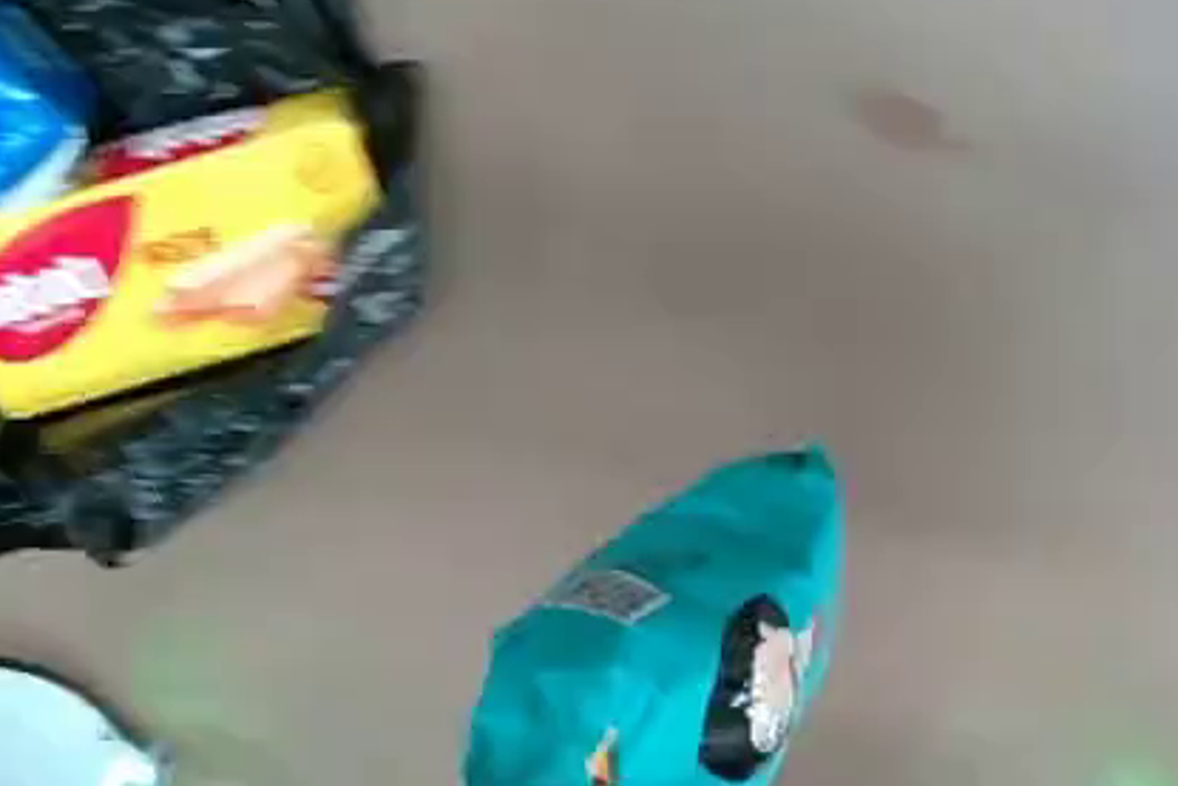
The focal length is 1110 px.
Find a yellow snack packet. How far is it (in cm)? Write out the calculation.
Location: (191, 259)
Endpoints: (107, 148), (173, 371)
Size in the image = √((173 − 107)² + (371 − 148)²) = 233 px
Real size ≈ 10.0 cm
Depth = focal length × real size / size in the image = 1110 × 10.0 / 233 = 47.6 cm
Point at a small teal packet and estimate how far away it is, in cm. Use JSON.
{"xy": [682, 642], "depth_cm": 16.6}
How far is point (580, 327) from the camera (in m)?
0.565
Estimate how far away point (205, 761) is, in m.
0.712
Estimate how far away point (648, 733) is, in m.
0.156
